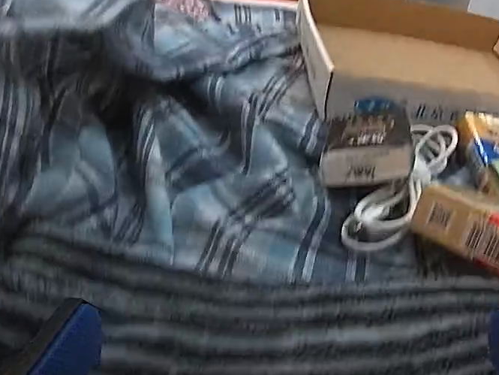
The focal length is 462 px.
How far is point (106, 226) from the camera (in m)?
0.186
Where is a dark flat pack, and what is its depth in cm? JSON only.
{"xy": [364, 145], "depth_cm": 23.4}
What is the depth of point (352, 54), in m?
0.401
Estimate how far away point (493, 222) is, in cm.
18.0
